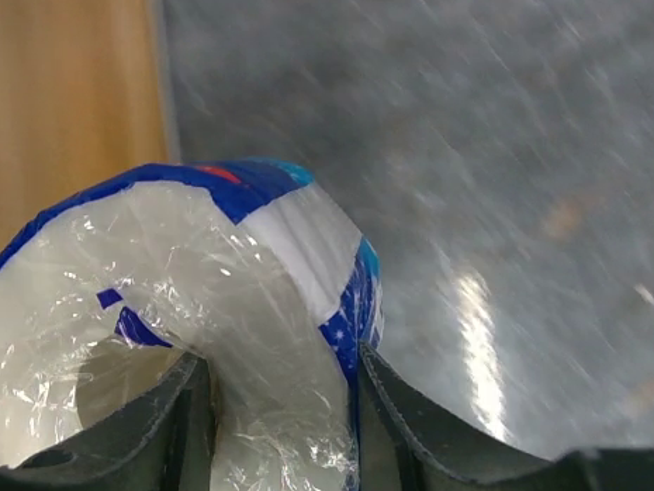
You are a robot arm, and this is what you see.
- the spot at (504, 148) depth estimate: 29.1 centimetres
- the spot at (229, 426) depth estimate: 12.8 centimetres
- the spot at (162, 56) depth estimate: 30.7 centimetres
- the spot at (100, 342) depth estimate: 12.7 centimetres
- the spot at (151, 358) depth estimate: 12.8 centimetres
- the spot at (435, 255) depth estimate: 29.8 centimetres
- the spot at (532, 419) observed depth: 29.7 centimetres
